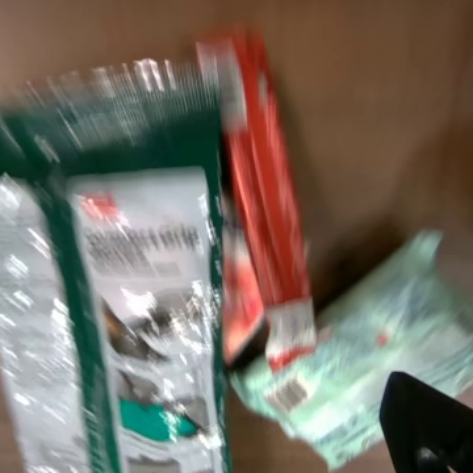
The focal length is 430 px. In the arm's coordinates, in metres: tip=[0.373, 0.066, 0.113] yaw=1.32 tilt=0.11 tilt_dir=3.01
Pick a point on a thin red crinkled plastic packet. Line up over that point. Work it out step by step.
Thin red crinkled plastic packet: at (230, 53)
Where the gripper would land: (180, 245)
Gap right in the picture ≈ 0.022 m
Gap up in the picture ≈ 0.081 m
Picture right, in the arm's axes = (cos(yaw), sin(yaw)) = (cos(1.32), sin(1.32)) = (0.248, 0.969)
Picture up, in the arm's axes = (-sin(yaw), cos(yaw)) = (-0.969, 0.248)
Move = gap right × picture right + gap up × picture up = 0.022 × (0.248, 0.969) + 0.081 × (-0.969, 0.248) = (-0.073, 0.041) m
New position = tip + move = (0.373, 0.066) + (-0.073, 0.041) = (0.300, 0.107) m
Distance to move = √((-0.073)² + 0.041²) = 0.084 m
Lined up to begin with (within 0.02 m)? 0.084 ≥ 0.02, so no
